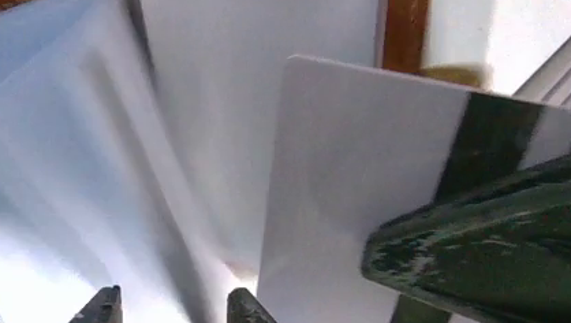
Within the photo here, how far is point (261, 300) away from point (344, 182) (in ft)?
0.144

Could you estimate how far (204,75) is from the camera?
0.164m

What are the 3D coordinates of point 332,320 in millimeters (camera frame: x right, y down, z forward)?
(12, 42, 156)

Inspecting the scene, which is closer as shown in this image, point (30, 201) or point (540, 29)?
point (30, 201)

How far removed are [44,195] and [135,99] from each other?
0.037 m

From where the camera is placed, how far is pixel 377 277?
0.136 m

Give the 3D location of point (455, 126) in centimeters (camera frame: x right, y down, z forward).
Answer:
(3.3, -0.6, 12.5)

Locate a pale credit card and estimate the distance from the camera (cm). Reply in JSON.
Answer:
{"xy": [354, 200], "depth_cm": 14.0}

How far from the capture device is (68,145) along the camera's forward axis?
0.153 m

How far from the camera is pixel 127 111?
0.530ft

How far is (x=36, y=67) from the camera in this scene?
14.0cm

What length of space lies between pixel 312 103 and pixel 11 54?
0.235ft

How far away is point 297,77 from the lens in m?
0.133

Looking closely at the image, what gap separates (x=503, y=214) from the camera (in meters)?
0.117

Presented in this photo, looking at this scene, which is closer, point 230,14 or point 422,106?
point 422,106

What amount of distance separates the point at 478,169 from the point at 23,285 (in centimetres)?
12.2

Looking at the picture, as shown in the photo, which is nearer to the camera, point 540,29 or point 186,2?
point 186,2

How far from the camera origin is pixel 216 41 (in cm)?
16.0
